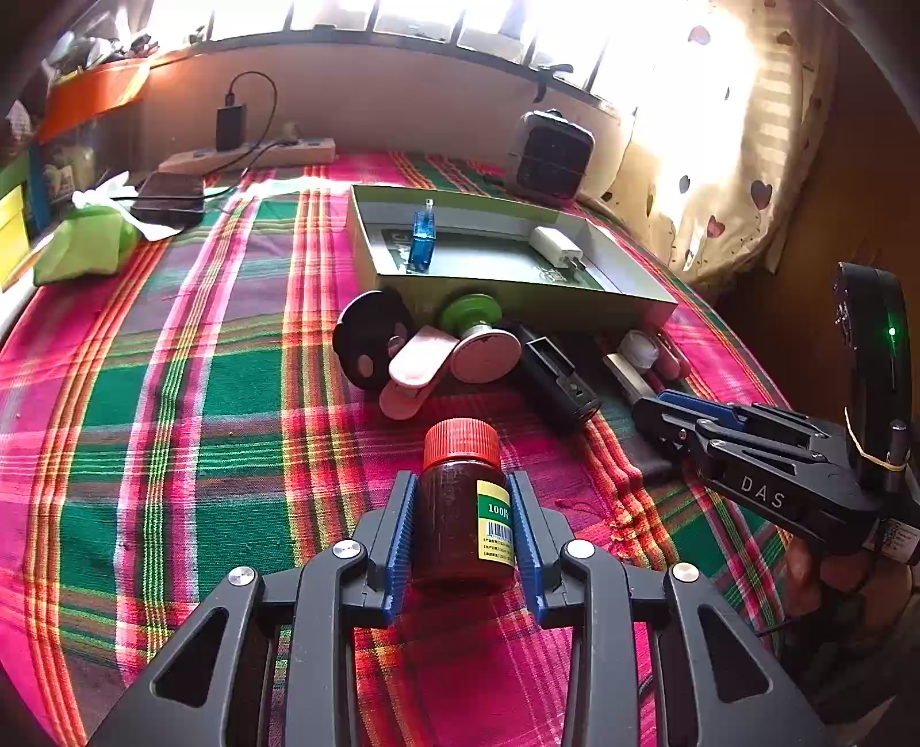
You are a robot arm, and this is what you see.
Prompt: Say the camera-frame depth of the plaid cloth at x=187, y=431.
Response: Approx. 11.6 centimetres.

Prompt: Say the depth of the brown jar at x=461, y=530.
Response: Approx. 9.3 centimetres.

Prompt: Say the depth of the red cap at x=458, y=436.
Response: Approx. 11.6 centimetres.

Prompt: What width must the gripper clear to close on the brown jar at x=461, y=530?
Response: Approx. 2.8 centimetres.

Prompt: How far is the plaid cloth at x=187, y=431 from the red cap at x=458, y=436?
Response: Approx. 11.4 centimetres.

